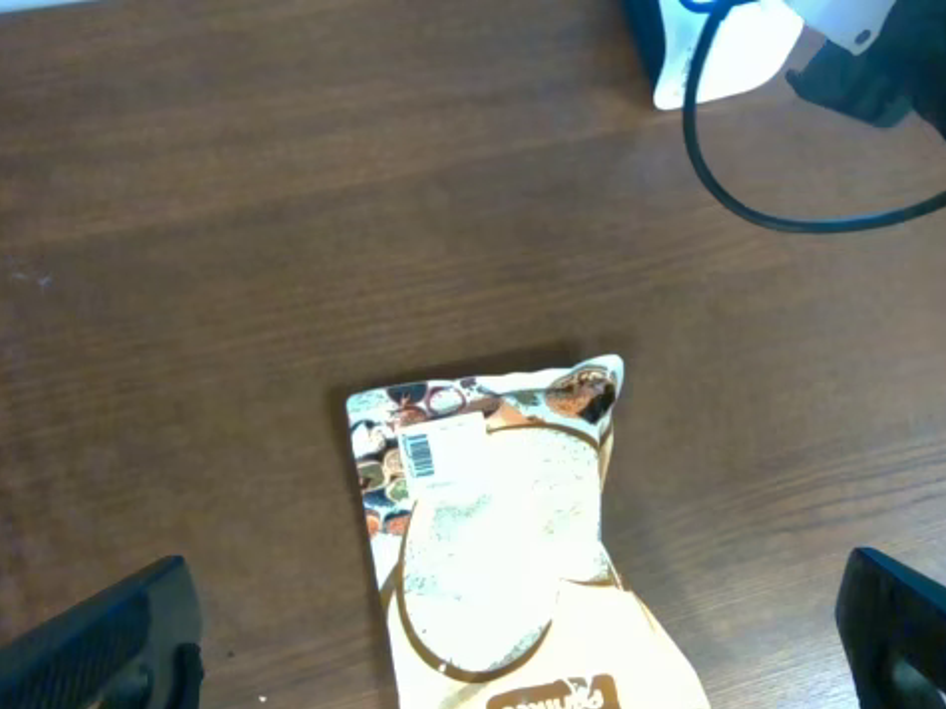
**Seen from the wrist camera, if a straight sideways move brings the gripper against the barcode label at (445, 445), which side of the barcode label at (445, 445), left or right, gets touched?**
right

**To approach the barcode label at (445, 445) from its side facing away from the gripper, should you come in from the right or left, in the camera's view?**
left

